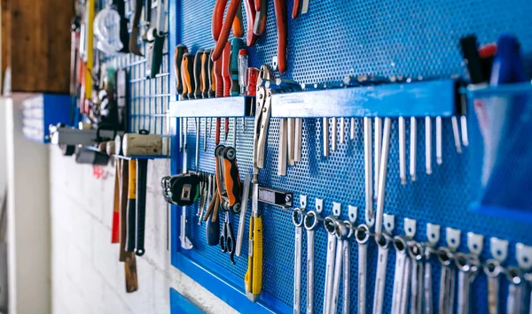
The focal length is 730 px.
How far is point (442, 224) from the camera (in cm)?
92.1
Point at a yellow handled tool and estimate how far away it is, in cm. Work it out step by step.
Position in the image: (254, 251)
Edge pixels: (253, 301), (256, 183)
Size in the image = sqrt((256 - 253)^2 + (301 - 183)^2) = 118 px
Real size: about 19.2 cm
Distance = focal length * real size / size in the image = 730 * 19.2 / 118 = 118.8 cm
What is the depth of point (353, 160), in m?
1.018
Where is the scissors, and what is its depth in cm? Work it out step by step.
Position in the image: (228, 239)
Edge pixels: (225, 213), (230, 262)
Size in the image = sqrt((230 - 225)^2 + (262 - 213)^2) = 49 px
Real size: about 8.5 cm
Distance = focal length * real size / size in the image = 730 * 8.5 / 49 = 126.6 cm
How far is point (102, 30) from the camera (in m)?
1.838
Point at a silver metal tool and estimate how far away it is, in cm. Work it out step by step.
Position in the image: (382, 176)
Edge pixels: (378, 238), (387, 118)
Size in the image = sqrt((387 - 378)^2 + (238 - 118)^2) = 120 px
Real size: about 16.0 cm
Distance = focal length * real size / size in the image = 730 * 16.0 / 120 = 97.3 cm
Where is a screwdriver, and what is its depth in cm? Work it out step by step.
Position in the image: (198, 96)
Edge pixels: (197, 170), (199, 49)
Size in the image = sqrt((199 - 197)^2 + (170 - 49)^2) = 121 px
Real size: about 22.1 cm
Distance = focal length * real size / size in the image = 730 * 22.1 / 121 = 133.3 cm
